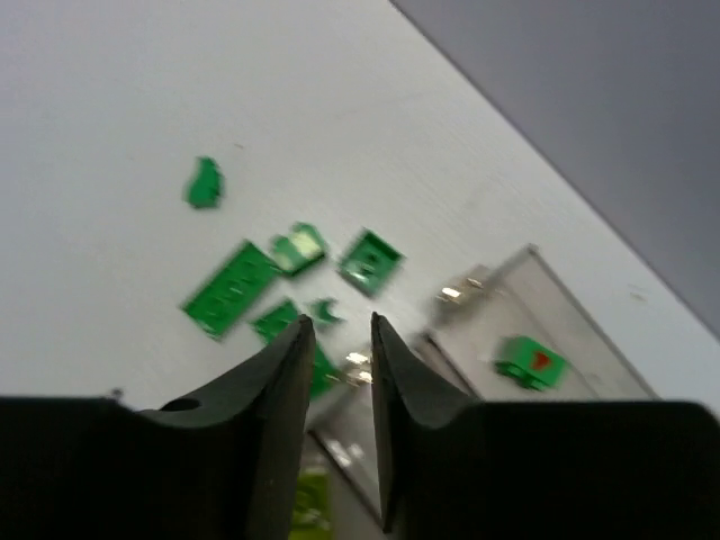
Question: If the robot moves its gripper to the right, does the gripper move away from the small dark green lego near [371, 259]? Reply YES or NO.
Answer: NO

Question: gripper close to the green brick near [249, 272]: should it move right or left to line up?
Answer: left

